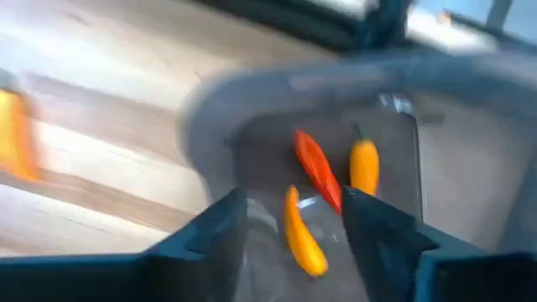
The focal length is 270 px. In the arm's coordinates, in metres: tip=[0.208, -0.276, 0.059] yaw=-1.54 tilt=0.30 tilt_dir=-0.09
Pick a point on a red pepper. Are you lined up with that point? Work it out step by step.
Red pepper: at (317, 172)
Going straight down, the gripper lands at: (287, 174)
Error right in the image ≈ 0.018 m
Error up in the image ≈ 0.002 m
Image right, in the arm's axes = (cos(yaw), sin(yaw)) = (cos(-1.54), sin(-1.54)) = (0.031, -1.000)
Image up, in the arm's axes = (-sin(yaw), cos(yaw)) = (1.000, 0.031)
Move = error right × image right + error up × image up = 0.018 × (0.031, -1.000) + 0.002 × (1.000, 0.031) = (0.003, -0.018) m
New position = tip + move = (0.208, -0.276) + (0.003, -0.018) = (0.211, -0.294) m
Length of the move = √(0.003² + (-0.018)²) = 0.018 m
Lined up (within 0.02 m)? 0.018 < 0.02, so yes
